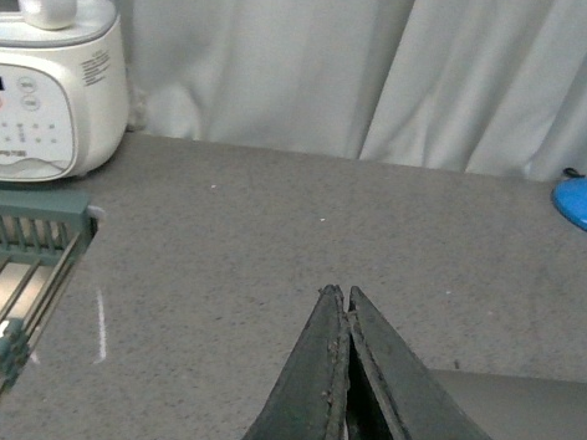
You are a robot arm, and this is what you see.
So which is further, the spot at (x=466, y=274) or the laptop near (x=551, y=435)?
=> spot at (x=466, y=274)
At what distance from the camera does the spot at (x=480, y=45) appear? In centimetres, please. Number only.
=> 63.4
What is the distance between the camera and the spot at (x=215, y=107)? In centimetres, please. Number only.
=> 69.2
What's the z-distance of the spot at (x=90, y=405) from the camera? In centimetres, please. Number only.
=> 36.3
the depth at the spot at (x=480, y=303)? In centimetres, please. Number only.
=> 50.6
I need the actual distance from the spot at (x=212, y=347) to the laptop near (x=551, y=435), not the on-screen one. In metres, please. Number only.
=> 0.277
